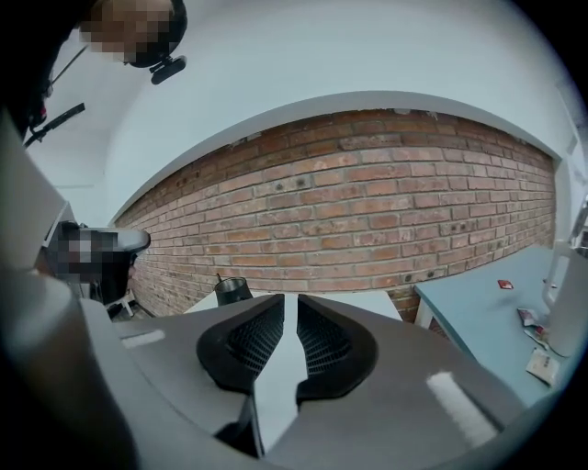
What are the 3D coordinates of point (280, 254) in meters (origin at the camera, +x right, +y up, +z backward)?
(-0.051, -0.096, -0.553)

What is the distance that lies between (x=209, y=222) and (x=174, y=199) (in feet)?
1.145

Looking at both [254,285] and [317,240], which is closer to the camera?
[317,240]

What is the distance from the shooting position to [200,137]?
0.417m

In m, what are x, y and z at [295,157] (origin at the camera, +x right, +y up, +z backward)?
(0.008, 0.274, -0.481)

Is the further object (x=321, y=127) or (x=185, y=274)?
(x=185, y=274)

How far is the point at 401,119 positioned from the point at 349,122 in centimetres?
20.9

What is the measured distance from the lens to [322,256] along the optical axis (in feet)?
1.676

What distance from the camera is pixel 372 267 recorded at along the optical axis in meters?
0.469

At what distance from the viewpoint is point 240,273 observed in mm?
621

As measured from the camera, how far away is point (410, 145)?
1.203ft

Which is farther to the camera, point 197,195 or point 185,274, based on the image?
point 185,274

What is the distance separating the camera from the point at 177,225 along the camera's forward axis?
70.5 cm

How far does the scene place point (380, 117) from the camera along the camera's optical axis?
1.230 ft

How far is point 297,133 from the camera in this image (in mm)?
463

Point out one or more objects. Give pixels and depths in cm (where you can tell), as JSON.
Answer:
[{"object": "teapot", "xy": [232, 289]}, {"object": "brick wall", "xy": [368, 220], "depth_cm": 45.1}]

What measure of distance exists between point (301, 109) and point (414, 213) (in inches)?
20.50

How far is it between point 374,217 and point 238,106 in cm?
61.1
